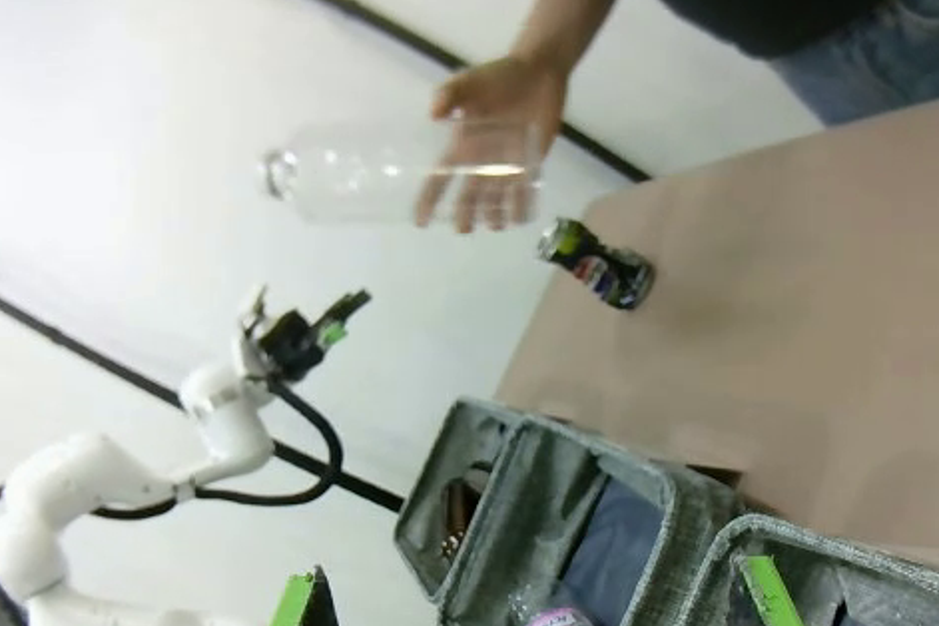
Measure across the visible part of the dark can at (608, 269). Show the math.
Actual size ≈ 12.9 cm
Edge pixels: (551, 232), (646, 295)
Size in the image = √((646 − 551)² + (295 − 232)²) = 114 px
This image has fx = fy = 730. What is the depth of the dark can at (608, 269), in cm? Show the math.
Distance from the camera = focal length × actual size / size in the image = 730 × 12.9 / 114 = 82.6 cm
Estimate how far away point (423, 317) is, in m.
1.711
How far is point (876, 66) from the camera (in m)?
0.566
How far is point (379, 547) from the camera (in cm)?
159.6
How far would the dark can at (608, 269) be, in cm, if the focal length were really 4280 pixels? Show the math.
Distance from the camera = focal length × actual size / size in the image = 4280 × 12.9 / 114 = 484.3 cm
